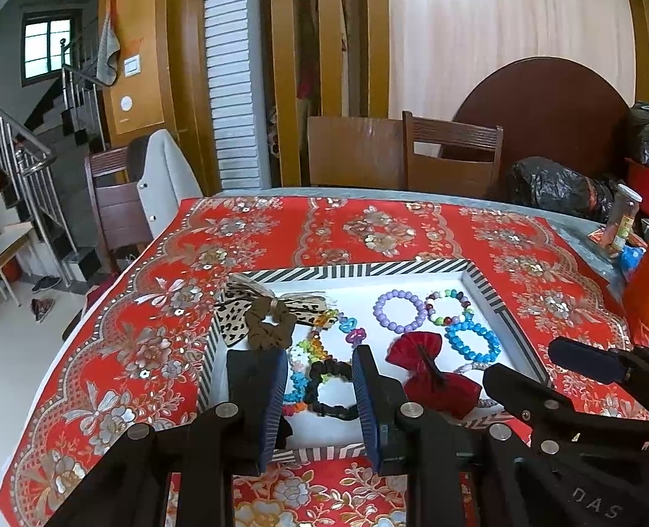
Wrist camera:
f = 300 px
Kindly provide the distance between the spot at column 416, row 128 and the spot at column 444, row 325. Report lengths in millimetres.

803

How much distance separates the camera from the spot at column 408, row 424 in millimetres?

70

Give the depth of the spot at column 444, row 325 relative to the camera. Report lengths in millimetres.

328

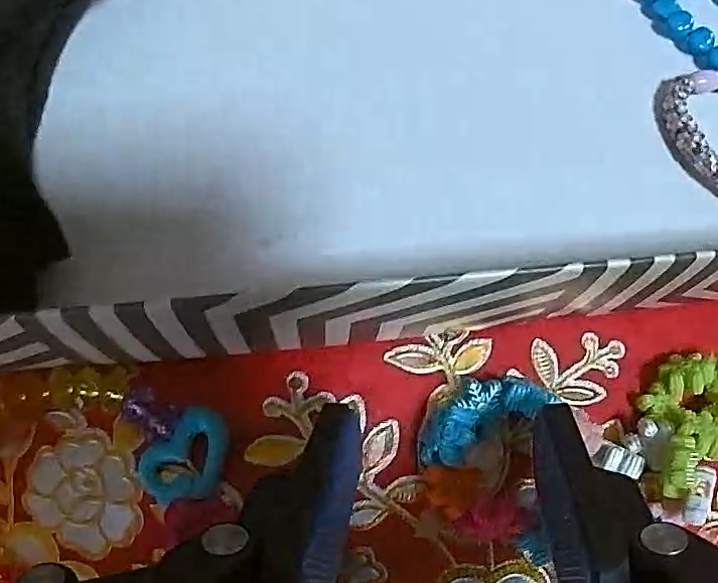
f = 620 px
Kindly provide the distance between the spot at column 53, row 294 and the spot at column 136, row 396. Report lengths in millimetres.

33

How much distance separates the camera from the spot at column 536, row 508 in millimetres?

126

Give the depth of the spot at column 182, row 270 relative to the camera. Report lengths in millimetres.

142

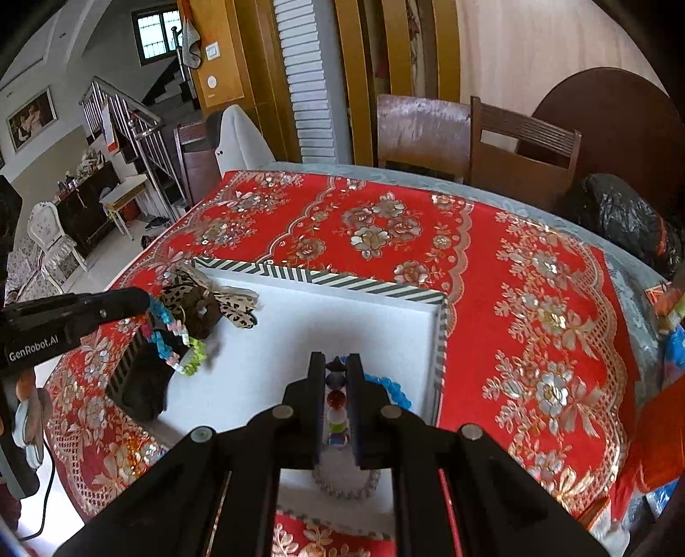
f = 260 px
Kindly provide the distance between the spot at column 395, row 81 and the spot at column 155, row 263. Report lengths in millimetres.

931

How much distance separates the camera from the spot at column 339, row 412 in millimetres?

125

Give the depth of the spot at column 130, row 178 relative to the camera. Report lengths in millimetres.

2002

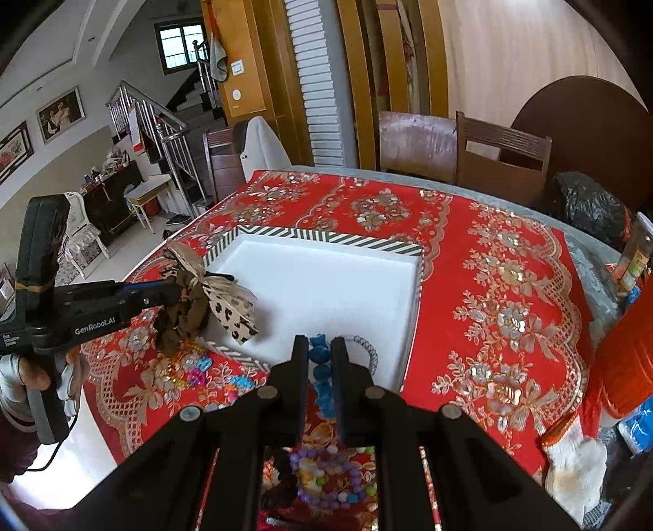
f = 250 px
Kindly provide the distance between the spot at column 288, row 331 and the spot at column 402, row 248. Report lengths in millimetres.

197

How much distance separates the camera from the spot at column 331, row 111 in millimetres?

999

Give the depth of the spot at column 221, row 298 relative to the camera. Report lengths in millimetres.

214

